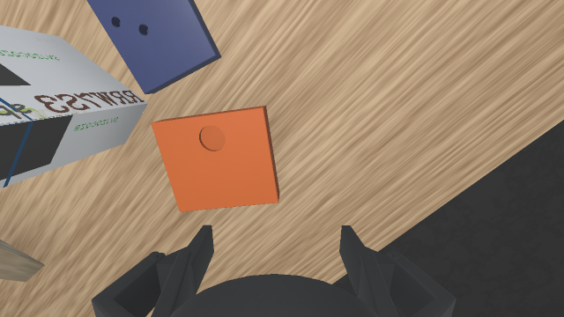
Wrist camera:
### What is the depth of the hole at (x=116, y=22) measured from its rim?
0.7 cm

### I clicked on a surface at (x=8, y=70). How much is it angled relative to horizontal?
90°

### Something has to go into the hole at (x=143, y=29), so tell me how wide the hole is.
0.7 cm

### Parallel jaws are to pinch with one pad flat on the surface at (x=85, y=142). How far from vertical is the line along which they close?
90°

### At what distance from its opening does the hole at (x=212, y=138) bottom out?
0.3 cm

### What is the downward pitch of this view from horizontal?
71°

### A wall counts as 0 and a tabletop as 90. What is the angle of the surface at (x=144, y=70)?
90°

